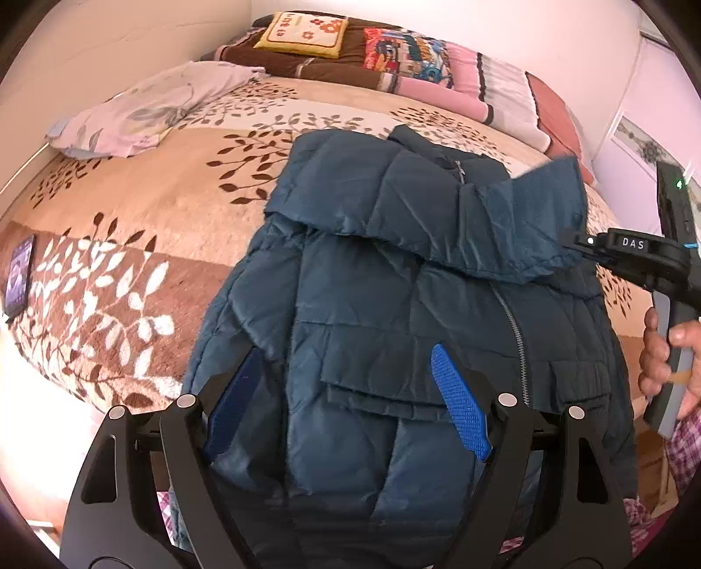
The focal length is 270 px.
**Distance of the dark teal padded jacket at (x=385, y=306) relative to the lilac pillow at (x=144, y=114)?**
I'd say 0.618 metres.

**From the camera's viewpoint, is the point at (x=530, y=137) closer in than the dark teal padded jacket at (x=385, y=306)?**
No.

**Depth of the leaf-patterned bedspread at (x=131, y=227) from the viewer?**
Approximately 0.249 metres.

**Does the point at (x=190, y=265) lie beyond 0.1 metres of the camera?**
Yes.

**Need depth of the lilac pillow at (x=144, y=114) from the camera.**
I'd say 0.364 metres.

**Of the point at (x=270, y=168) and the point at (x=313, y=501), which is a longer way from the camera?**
The point at (x=270, y=168) is more distant.

